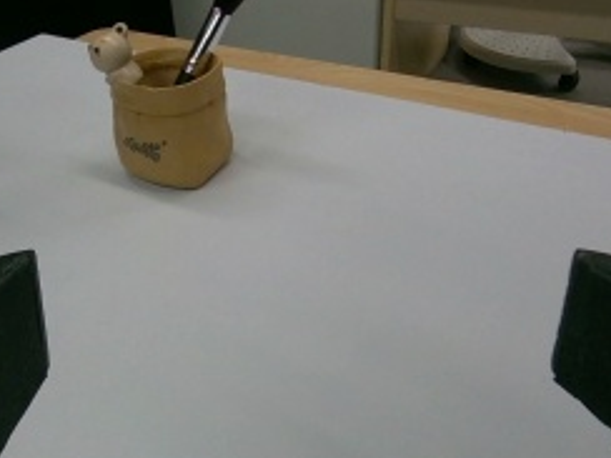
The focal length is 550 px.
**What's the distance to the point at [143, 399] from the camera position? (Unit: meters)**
0.242 m.

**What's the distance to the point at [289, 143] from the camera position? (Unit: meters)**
0.422 m.

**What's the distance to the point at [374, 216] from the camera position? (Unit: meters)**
0.346 m.

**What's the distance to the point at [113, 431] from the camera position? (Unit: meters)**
0.228 m.

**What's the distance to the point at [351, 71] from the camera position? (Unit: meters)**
0.575 m.

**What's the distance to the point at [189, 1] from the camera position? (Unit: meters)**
1.692 m.

